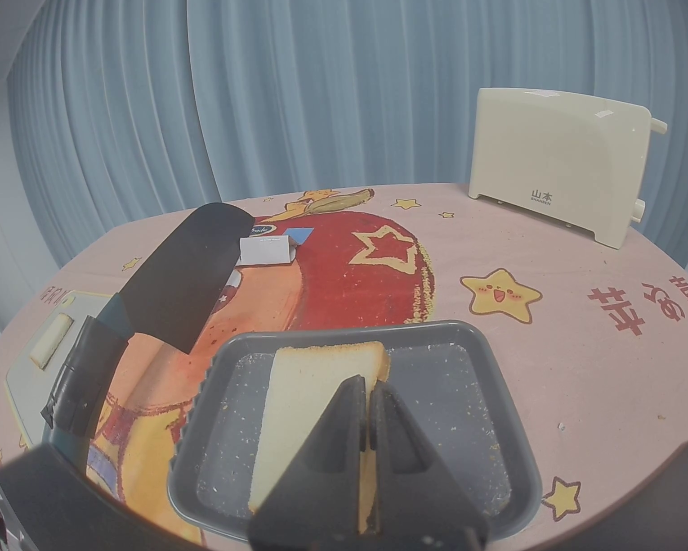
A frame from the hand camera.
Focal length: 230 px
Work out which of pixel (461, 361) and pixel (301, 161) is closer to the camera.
pixel (461, 361)

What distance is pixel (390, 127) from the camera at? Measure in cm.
72.3

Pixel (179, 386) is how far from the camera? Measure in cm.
13.1

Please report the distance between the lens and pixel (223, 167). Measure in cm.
88.5

